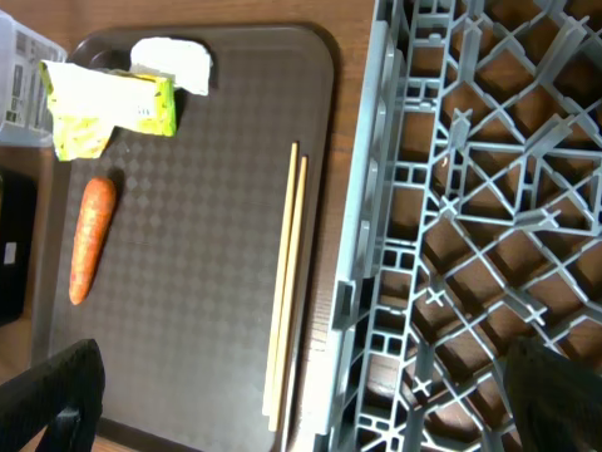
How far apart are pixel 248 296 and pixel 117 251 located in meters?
0.154

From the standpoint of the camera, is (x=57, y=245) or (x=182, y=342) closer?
(x=182, y=342)

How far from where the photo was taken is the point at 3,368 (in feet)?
1.545

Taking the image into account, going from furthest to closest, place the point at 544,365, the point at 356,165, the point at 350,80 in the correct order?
the point at 350,80
the point at 356,165
the point at 544,365

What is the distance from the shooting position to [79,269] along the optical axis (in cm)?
41.3

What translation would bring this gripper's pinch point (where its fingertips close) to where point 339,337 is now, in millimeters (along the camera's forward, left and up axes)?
(149, -21, -32)

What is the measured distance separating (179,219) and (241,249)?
7.2 centimetres

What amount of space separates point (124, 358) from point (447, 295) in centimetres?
31.9

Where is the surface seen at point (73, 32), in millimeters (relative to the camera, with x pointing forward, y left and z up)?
(452, 253, 216)

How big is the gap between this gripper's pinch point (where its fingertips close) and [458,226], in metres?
0.244

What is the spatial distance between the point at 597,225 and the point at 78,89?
44.1 cm

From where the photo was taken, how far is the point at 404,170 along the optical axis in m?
0.326

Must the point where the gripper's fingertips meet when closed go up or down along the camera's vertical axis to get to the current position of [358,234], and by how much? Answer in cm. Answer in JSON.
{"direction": "up", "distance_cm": 2.9}

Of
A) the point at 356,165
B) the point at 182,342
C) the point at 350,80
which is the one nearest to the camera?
the point at 356,165

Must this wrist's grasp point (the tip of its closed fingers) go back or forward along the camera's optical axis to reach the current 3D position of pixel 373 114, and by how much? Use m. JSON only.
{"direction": "forward", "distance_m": 0.149}

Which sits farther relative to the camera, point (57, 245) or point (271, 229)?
point (57, 245)

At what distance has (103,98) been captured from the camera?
1.238 feet

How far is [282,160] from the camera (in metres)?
0.363

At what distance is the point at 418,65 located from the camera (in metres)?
0.324

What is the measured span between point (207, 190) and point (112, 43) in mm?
193

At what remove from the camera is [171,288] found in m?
0.398

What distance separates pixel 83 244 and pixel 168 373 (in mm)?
153

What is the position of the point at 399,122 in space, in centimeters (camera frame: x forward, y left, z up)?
(31.8, -7.8, 8.2)

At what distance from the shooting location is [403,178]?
0.327 metres

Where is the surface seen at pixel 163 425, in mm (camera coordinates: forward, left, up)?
(397, 133, -193)

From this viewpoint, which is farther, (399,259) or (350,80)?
(350,80)

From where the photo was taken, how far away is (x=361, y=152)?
24.4cm
